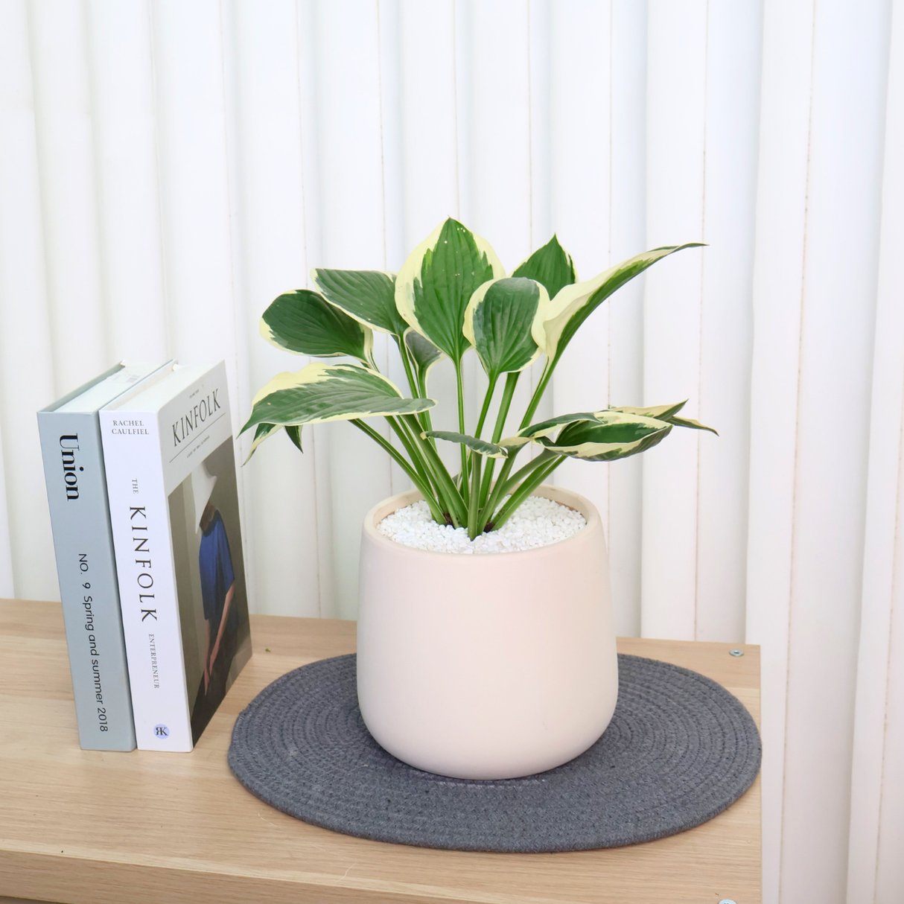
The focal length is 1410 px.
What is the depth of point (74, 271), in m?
1.296
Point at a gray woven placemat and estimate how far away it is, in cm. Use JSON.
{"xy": [543, 811], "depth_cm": 92.5}
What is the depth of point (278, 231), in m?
1.239
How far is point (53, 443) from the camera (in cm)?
97.6
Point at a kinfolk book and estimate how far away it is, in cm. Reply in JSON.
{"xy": [176, 552], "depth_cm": 100.4}
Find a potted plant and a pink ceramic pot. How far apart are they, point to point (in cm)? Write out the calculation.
Potted plant: pixel (441, 608), depth ≈ 92.4 cm
Pink ceramic pot: pixel (485, 649), depth ≈ 92.3 cm
Difference across the image ≈ 4.0 cm
Depth difference = 92.4 − 92.3 = 0.1 cm
Total distance = √(difference across the image² + depth difference²) = √(4.0² + 0.1²) = 4.0 cm
